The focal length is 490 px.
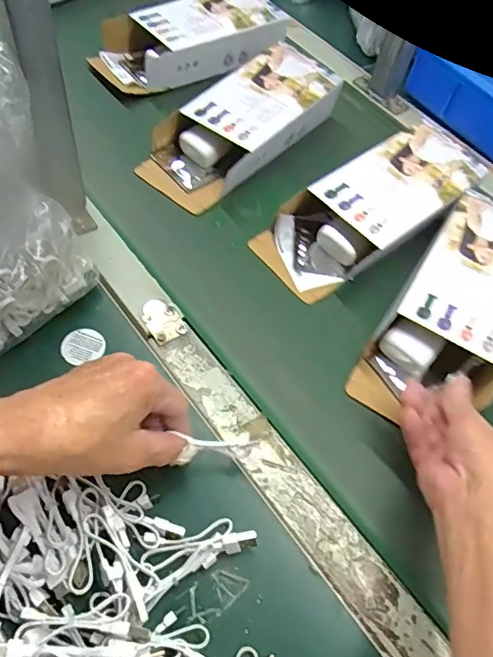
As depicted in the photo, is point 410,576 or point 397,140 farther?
point 397,140

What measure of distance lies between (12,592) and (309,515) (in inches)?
7.94

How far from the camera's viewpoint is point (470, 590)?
0.26 meters

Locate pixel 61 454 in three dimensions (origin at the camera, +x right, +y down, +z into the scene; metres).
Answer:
(-0.097, 0.066, 0.256)

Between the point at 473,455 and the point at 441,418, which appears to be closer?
the point at 473,455

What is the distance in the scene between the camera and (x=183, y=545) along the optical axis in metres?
0.33

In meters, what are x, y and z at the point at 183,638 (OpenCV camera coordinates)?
(-0.038, 0.188, 0.296)

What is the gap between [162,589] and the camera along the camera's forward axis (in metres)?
0.31

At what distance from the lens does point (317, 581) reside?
0.33 m

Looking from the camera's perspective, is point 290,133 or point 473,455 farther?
point 290,133

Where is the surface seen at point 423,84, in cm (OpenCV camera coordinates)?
(22.7, -31.4, 62.6)

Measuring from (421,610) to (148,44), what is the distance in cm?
66.6

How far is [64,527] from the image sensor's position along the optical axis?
12.48 inches

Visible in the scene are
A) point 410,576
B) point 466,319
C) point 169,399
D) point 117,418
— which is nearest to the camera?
point 117,418

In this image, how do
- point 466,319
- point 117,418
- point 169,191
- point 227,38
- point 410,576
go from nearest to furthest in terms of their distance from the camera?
point 117,418, point 410,576, point 466,319, point 169,191, point 227,38

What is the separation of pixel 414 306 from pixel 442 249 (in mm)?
78

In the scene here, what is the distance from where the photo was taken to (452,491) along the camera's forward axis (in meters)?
0.30

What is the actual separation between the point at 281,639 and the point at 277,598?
0.02m

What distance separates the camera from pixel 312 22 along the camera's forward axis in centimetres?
77.5

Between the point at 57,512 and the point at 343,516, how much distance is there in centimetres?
20.2

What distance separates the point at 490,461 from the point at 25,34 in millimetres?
414

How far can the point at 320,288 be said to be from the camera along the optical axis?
1.573 feet

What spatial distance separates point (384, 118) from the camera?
633mm
